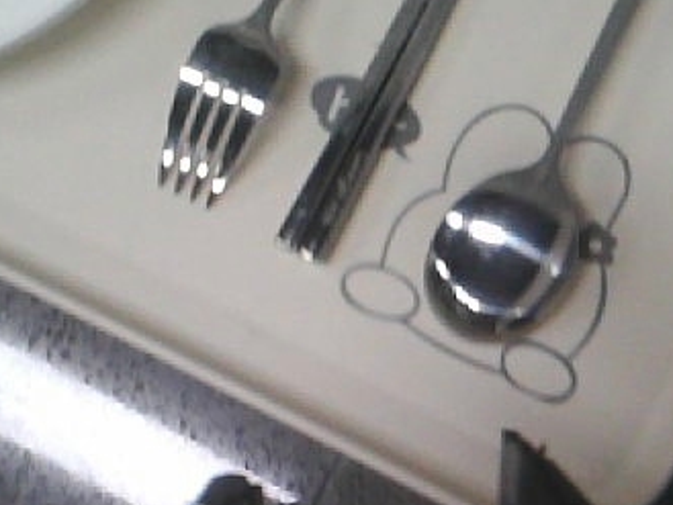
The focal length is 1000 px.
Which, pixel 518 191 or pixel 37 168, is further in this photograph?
pixel 37 168

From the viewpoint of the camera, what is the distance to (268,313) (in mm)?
271

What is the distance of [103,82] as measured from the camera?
11.15 inches

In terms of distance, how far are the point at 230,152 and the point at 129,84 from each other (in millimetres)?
35

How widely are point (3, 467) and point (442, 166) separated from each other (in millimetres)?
142

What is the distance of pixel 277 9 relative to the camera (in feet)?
0.929

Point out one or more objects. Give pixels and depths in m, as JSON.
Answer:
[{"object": "spoon", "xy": [508, 252], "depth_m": 0.257}, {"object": "chopsticks", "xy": [406, 46], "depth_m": 0.276}, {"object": "fork", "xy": [234, 86], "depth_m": 0.269}]

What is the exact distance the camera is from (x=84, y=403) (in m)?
0.271

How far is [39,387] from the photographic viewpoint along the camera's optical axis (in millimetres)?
273

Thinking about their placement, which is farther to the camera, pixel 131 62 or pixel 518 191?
pixel 131 62

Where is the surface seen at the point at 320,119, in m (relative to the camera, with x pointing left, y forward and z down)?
(0.004, 0.277, -0.037)

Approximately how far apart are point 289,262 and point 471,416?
0.063 meters

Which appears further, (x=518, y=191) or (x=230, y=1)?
(x=230, y=1)

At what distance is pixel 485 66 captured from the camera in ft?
0.904

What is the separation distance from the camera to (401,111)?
10.85 inches

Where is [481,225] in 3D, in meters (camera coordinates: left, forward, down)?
(-0.037, 0.258, -0.007)

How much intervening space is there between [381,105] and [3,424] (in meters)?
0.133

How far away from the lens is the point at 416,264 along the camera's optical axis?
0.270 m
